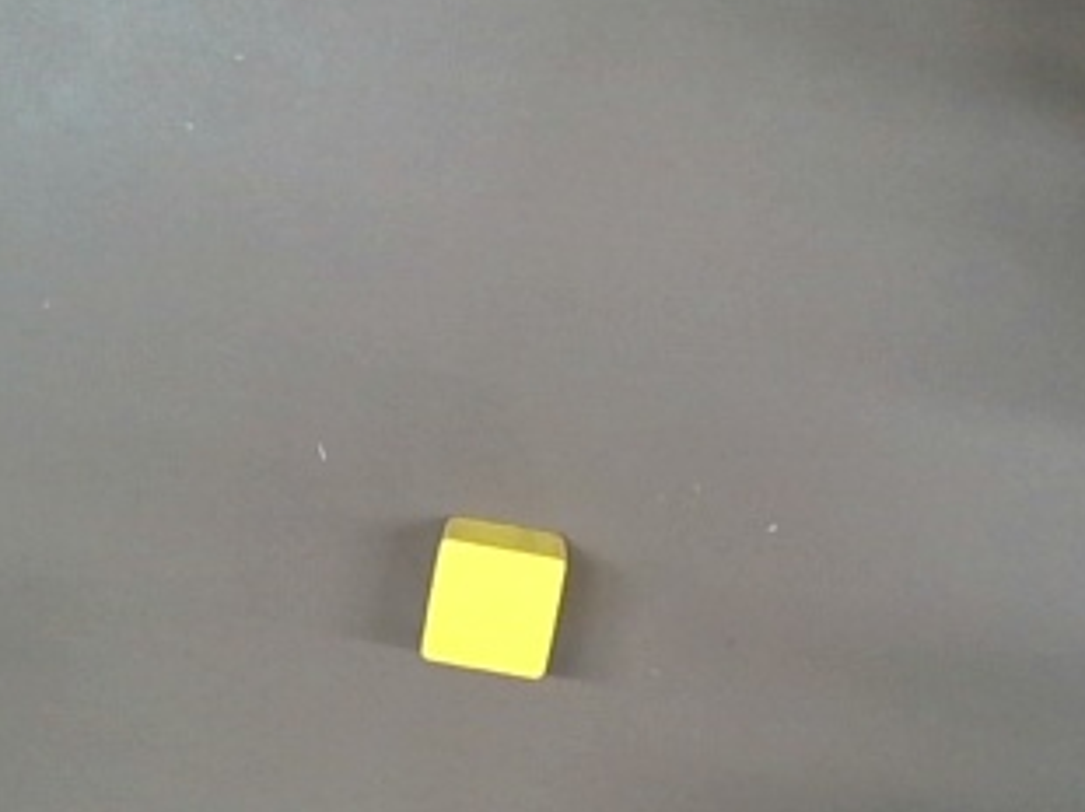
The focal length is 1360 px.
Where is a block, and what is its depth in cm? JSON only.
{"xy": [491, 603], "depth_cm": 52.9}
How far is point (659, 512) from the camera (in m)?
0.57
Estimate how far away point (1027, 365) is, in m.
0.56
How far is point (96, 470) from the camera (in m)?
0.58
